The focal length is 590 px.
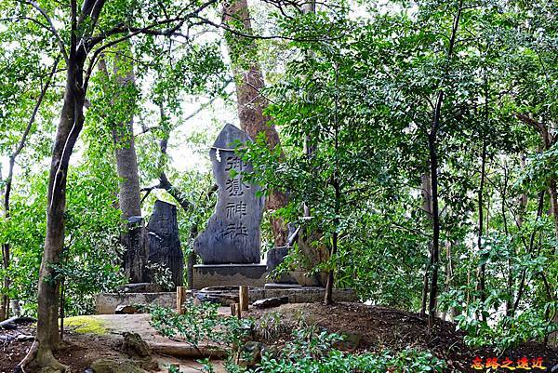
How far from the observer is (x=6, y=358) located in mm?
5473

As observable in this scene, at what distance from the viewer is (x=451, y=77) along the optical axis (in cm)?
548

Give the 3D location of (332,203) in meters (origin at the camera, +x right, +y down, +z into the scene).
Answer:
(0.58, 0.18, 6.46)

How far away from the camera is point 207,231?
10.1 meters

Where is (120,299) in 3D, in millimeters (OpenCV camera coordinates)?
(-2291, 1626, 8594)

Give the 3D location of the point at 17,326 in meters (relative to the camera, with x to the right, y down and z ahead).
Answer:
(-2.94, 1.57, 6.68)

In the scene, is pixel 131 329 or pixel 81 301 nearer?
pixel 131 329

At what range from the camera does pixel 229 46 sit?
7.40 meters

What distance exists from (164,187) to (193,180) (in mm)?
726

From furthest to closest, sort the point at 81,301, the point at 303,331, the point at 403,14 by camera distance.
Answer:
1. the point at 81,301
2. the point at 403,14
3. the point at 303,331

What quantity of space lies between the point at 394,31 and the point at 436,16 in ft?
1.60

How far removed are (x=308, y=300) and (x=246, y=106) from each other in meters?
5.53

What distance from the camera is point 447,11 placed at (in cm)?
612

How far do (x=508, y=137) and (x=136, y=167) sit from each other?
7.46 meters

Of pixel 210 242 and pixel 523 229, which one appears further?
pixel 210 242

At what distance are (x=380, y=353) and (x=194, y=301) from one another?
343 centimetres

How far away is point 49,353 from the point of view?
5.39 metres

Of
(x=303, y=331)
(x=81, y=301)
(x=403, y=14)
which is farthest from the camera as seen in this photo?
(x=81, y=301)

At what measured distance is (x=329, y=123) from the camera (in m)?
6.68

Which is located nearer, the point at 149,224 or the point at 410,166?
the point at 410,166

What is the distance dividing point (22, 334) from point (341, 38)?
182 inches

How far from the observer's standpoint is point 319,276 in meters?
8.48

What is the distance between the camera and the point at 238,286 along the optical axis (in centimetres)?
919
